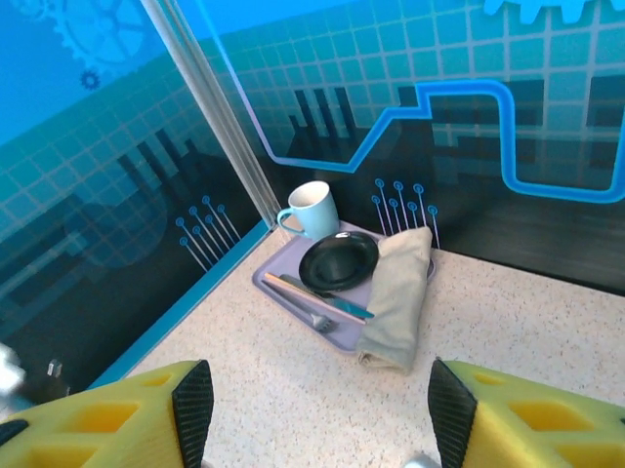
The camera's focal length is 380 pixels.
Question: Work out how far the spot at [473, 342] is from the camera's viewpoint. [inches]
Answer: It's 20 in away.

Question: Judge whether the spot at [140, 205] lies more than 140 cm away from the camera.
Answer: No

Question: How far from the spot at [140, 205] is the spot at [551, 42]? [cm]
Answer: It comes to 68 cm.

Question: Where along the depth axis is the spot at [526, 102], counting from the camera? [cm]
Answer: The camera is 42 cm from the spot at [526, 102].

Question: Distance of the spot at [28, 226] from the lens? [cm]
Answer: 60 cm or so.

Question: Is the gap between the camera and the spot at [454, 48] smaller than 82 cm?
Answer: Yes

